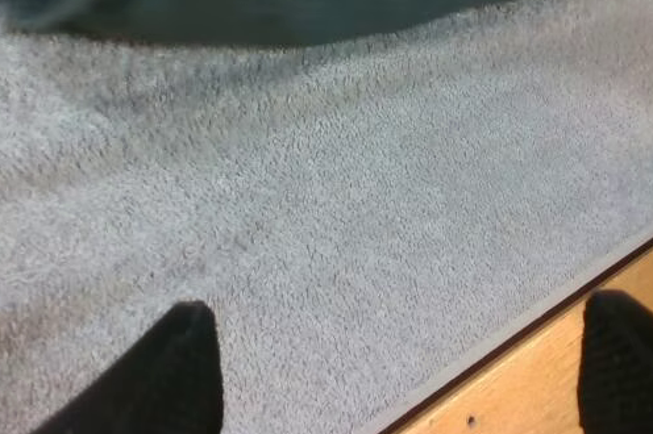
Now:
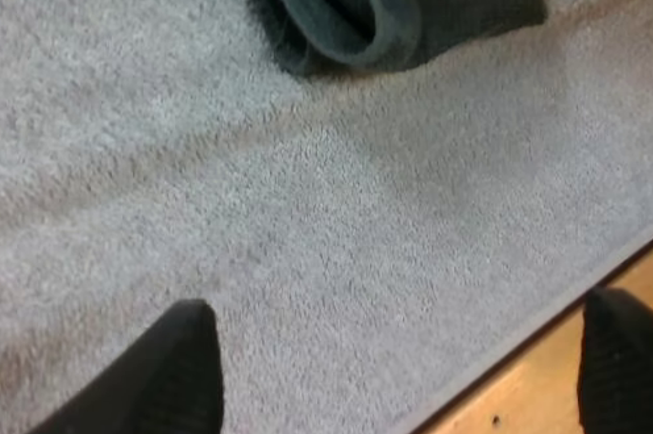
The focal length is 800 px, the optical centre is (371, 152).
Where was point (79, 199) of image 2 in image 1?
[68, 176]
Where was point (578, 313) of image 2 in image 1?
[561, 317]
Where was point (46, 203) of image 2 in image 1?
[35, 178]
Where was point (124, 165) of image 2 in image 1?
[115, 144]
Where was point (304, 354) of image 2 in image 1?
[285, 344]
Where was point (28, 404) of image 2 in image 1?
[5, 379]
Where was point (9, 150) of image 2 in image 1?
[0, 123]
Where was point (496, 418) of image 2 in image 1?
[471, 418]
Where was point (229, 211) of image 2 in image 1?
[218, 197]
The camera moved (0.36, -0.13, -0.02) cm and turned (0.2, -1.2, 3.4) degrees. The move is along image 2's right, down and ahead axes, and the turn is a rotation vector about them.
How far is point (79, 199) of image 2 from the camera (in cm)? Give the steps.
In image 1: (68, 176)
Lens distortion: small
Corrected for the turn = (68, 176) rotated by (-0.2, 1.2, -3.4) degrees = (89, 196)
Parallax in x = 89 - 79 = 10 px
Pixels from centre = 89 - 371 = -282 px
Depth = (focal length * move right - pixels from centre * move ahead) / parallax = (800 * 0.36 - (-282) * (-0.02)) / 10 = (288 - 5.64) / 10 = 282.36 / 10 = 28.2 cm
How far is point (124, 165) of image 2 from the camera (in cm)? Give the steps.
In image 1: (115, 144)
Lens distortion: small
Corrected for the turn = (115, 144) rotated by (-0.2, 1.2, -3.4) degrees = (133, 161)
Parallax in x = 133 - 124 = 9 px, too small to triangulate
Depth by eye ≈ 28.6 cm
